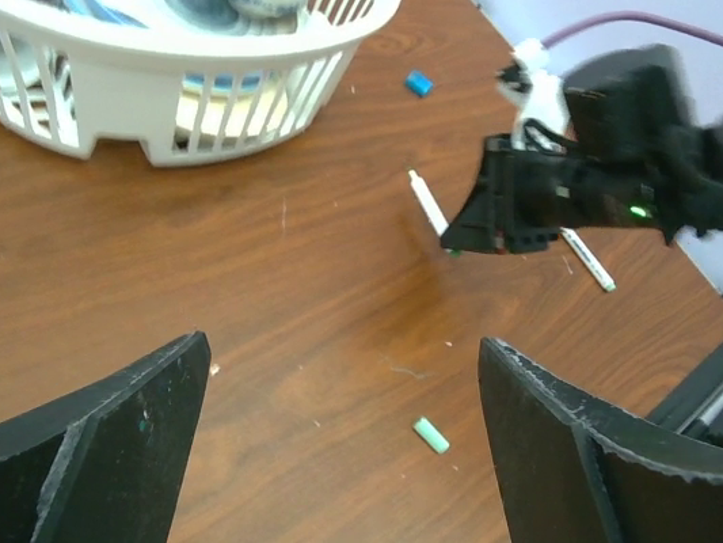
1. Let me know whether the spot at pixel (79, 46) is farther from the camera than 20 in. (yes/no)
no
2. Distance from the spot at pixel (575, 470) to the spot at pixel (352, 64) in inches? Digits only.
25.4
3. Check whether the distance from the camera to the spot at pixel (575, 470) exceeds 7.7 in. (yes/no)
no
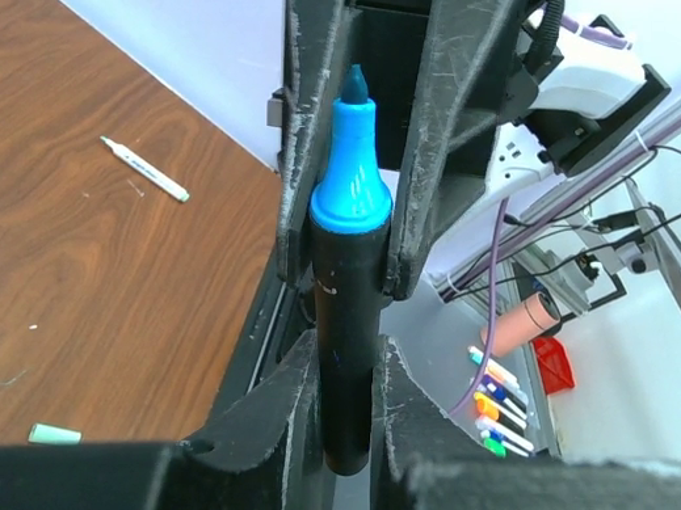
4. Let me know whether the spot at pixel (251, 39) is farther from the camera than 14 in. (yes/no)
yes
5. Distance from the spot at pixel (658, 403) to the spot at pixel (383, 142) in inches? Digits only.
107.3
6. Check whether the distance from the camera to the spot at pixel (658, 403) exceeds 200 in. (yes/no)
no
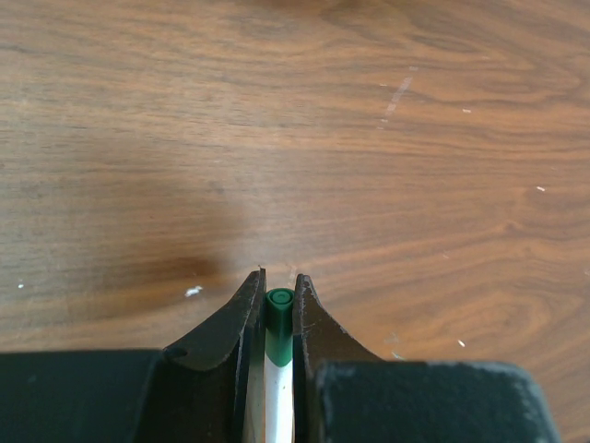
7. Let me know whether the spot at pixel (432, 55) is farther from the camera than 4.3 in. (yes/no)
yes
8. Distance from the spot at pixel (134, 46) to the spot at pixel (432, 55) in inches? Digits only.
6.7
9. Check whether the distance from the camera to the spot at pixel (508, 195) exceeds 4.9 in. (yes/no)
yes
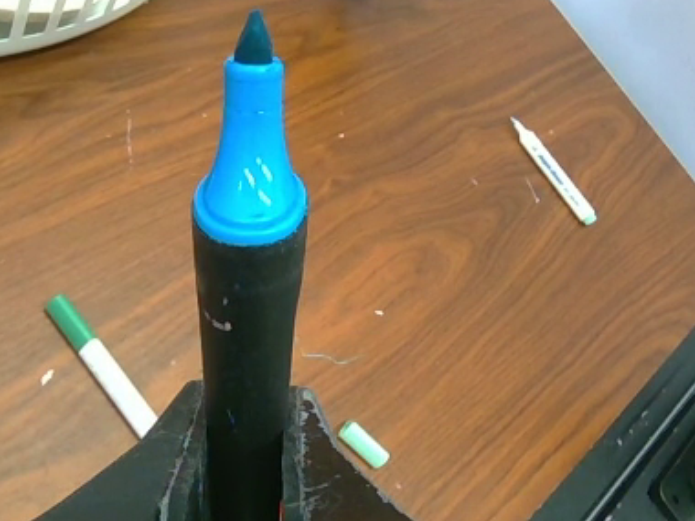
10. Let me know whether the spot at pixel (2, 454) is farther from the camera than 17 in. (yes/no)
no
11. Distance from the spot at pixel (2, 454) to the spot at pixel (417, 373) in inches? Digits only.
9.9
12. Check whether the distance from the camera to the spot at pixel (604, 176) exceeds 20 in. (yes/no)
yes
